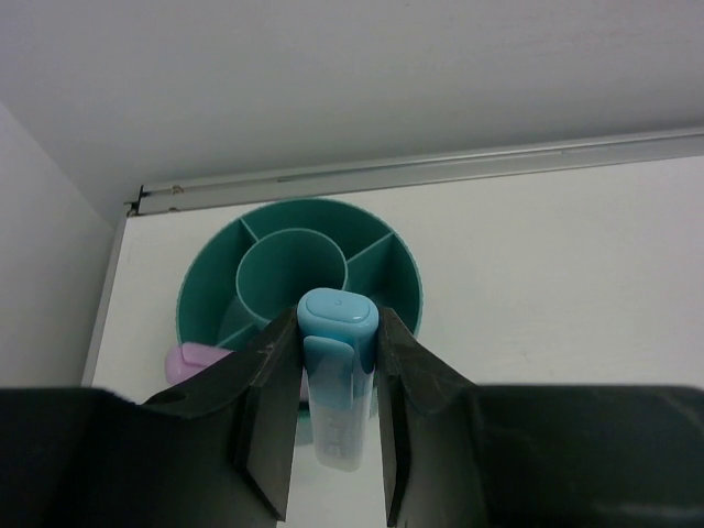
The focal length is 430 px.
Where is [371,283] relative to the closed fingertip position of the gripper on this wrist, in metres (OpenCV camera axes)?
(0.017, -0.007, 0.146)

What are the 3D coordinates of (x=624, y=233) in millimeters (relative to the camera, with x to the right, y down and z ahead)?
(238, -32, 376)

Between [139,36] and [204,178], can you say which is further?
[204,178]

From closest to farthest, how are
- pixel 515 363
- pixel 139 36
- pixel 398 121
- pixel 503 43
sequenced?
1. pixel 515 363
2. pixel 139 36
3. pixel 503 43
4. pixel 398 121

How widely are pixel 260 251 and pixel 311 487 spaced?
16.2cm

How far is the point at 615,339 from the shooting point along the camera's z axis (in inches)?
12.86

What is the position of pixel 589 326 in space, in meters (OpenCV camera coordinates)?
(0.183, 0.044, 0.333)

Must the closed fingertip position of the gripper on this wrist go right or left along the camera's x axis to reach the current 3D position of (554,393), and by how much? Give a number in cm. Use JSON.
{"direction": "right", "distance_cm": 2.2}

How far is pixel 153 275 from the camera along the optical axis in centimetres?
38.1

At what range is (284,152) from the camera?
469 millimetres

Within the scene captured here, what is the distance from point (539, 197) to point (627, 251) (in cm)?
8.8

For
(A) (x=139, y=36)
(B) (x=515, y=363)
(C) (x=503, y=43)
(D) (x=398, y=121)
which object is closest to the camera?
(B) (x=515, y=363)

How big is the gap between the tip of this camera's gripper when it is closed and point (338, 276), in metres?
0.101

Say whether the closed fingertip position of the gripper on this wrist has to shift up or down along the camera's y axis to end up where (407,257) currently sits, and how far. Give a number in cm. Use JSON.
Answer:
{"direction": "up", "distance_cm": 2.4}

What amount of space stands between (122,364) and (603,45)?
0.511m

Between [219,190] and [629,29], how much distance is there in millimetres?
423

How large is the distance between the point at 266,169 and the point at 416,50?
0.653ft

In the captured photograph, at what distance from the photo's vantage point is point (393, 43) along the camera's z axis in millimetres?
381

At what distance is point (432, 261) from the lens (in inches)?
14.64

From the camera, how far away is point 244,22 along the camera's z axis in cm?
35.4

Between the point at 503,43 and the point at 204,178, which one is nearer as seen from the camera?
the point at 503,43

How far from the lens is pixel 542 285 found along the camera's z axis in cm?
35.4

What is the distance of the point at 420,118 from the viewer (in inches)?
17.72

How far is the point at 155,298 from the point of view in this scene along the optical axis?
0.368 meters

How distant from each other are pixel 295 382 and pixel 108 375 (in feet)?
0.930

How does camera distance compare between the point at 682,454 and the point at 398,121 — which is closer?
the point at 682,454

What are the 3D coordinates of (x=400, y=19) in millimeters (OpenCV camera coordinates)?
(39, -213, 363)
